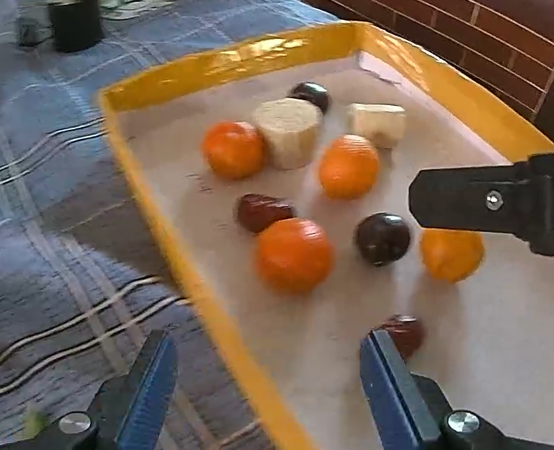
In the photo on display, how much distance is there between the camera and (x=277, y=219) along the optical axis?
0.214 m

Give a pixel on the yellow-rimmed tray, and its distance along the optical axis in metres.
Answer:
(161, 218), 0.176 metres

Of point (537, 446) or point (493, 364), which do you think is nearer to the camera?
point (537, 446)

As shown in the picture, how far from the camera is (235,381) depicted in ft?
0.576

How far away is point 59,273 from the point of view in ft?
0.642

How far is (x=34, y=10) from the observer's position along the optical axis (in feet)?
1.345

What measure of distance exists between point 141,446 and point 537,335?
202mm

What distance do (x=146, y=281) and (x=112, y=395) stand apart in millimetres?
113

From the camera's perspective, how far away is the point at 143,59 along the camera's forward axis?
34.3cm

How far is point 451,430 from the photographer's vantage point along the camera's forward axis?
0.227ft

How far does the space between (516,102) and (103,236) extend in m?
0.875

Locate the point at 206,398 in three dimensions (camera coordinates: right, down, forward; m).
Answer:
(-0.030, 0.074, 0.169)

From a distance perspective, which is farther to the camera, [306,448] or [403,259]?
[403,259]

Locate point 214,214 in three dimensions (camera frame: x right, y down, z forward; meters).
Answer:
(-0.034, -0.006, 0.230)

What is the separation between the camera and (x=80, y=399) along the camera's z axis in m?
0.160

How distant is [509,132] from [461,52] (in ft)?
2.272

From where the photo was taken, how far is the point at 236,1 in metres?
0.432

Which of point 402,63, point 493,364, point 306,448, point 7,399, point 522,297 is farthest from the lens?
point 402,63
